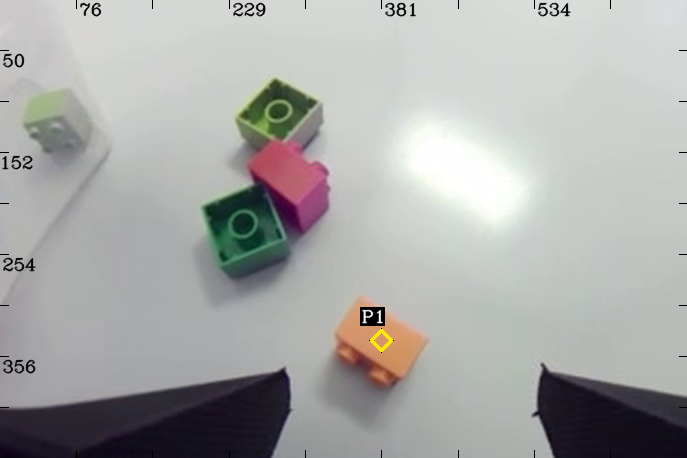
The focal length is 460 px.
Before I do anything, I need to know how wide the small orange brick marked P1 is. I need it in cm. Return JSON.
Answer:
{"estimate_cm": 3.1}
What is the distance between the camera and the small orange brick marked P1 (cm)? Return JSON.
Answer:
{"estimate_cm": 17.5}
